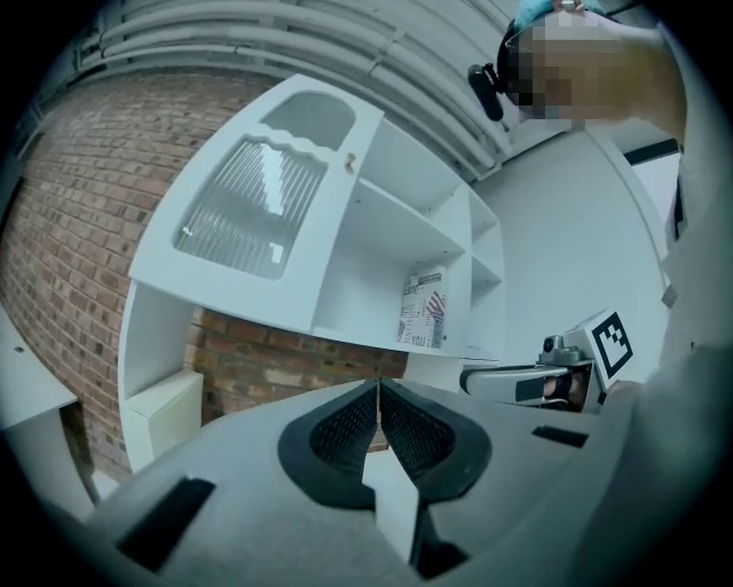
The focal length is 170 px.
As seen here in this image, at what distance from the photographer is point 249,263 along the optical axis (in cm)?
21.1

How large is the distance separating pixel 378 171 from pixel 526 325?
1.026m

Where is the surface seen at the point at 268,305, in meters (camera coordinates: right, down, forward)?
(-0.137, 0.015, 0.211)

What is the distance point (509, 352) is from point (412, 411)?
103.8 centimetres

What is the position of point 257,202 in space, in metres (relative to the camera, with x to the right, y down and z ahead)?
(-0.177, -0.142, 0.223)

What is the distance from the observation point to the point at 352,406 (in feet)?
0.257

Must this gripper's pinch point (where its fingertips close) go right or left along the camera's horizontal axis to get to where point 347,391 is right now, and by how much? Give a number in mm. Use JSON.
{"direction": "left", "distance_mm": 22}

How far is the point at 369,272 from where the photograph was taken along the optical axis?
587 millimetres

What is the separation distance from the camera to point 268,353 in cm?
46.2

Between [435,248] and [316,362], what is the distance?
52.5cm

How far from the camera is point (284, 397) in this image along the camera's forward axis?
463 mm

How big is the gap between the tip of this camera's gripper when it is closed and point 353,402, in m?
0.035

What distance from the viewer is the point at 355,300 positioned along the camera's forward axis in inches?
21.69

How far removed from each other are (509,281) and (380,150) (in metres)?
0.965

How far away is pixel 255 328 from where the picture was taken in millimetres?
454

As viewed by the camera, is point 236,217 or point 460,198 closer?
point 236,217

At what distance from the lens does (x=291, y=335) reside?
501 millimetres

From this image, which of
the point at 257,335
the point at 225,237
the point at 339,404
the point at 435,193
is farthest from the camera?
the point at 435,193

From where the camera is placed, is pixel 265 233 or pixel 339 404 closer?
pixel 339 404

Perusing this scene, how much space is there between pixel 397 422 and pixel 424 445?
0.076 ft

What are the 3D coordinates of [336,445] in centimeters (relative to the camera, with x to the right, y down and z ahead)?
(-1.6, 6.8, 6.3)

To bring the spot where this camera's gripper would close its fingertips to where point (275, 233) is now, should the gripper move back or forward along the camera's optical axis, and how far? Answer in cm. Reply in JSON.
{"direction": "forward", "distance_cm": 12.2}

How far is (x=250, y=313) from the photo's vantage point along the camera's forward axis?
0.198 meters

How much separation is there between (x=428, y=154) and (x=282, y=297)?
2.103ft

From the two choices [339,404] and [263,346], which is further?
[263,346]

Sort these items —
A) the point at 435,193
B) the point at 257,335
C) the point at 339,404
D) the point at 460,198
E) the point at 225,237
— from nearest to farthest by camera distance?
1. the point at 339,404
2. the point at 225,237
3. the point at 257,335
4. the point at 460,198
5. the point at 435,193

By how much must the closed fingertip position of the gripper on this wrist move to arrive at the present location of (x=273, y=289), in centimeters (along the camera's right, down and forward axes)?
(-14.1, -6.0, 10.6)
